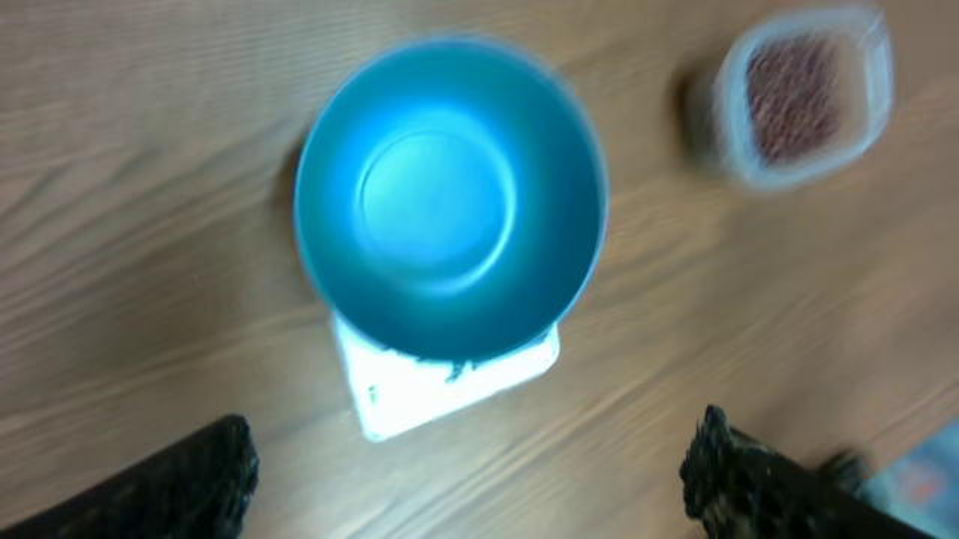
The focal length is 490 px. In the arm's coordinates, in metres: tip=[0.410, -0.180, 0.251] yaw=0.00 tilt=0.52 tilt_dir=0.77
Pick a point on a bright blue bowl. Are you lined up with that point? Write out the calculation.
Bright blue bowl: pixel (448, 195)
Spot straight below the gripper: (352, 300)
Error right in the image ~ 0.066 m
Error up in the image ~ 0.059 m
Image right, in the arm's axes = (cos(yaw), sin(yaw)) = (cos(0.00), sin(0.00)) = (1.000, 0.000)
Image up, in the arm's axes = (-sin(yaw), cos(yaw)) = (0.000, 1.000)
Move = error right * image right + error up * image up = 0.066 * (1.000, 0.000) + 0.059 * (0.000, 1.000) = (0.066, 0.059) m
Goal = tip + move = (0.410, -0.180) + (0.066, 0.059) = (0.476, -0.121) m
Distance to move = sqrt(0.066**2 + 0.059**2) = 0.089 m
Lined up (within 0.02 m)? 0.089 >= 0.02, so no
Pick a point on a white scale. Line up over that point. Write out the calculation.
White scale: pixel (448, 385)
Spot straight below the gripper: (352, 300)
Error right in the image ~ 0.076 m
Error up in the image ~ -0.076 m
Image right, in the arm's axes = (cos(yaw), sin(yaw)) = (cos(0.00), sin(0.00)) = (1.000, 0.000)
Image up, in the arm's axes = (-sin(yaw), cos(yaw)) = (0.000, 1.000)
Move = error right * image right + error up * image up = 0.076 * (1.000, 0.000) + (-0.076) * (0.000, 1.000) = (0.076, -0.076) m
Goal = tip + move = (0.410, -0.180) + (0.076, -0.076) = (0.486, -0.256) m
Distance to move = sqrt(0.076**2 + (-0.076)**2) = 0.107 m
Already lined up (within 0.02 m)? 0.107 >= 0.02, so no
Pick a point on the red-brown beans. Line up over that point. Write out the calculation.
Red-brown beans: pixel (793, 92)
Spot straight below the gripper: (352, 300)
Error right in the image ~ 0.357 m
Error up in the image ~ 0.151 m
Image right, in the arm's axes = (cos(yaw), sin(yaw)) = (cos(0.00), sin(0.00)) = (1.000, 0.000)
Image up, in the arm's axes = (-sin(yaw), cos(yaw)) = (0.000, 1.000)
Move = error right * image right + error up * image up = 0.357 * (1.000, 0.000) + 0.151 * (0.000, 1.000) = (0.357, 0.151) m
Goal = tip + move = (0.410, -0.180) + (0.357, 0.151) = (0.767, -0.029) m
Distance to move = sqrt(0.357**2 + 0.151**2) = 0.388 m
Already lined up (within 0.02 m)? 0.388 >= 0.02, so no
